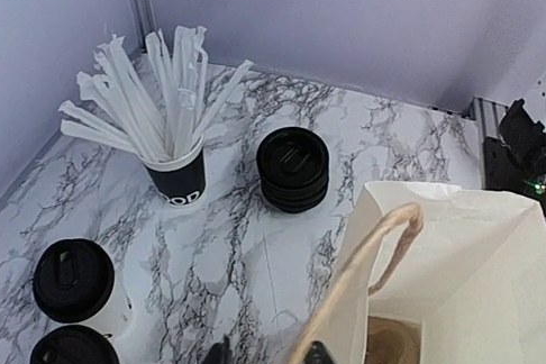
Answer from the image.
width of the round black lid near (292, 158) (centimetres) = 9
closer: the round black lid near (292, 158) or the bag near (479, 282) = bag
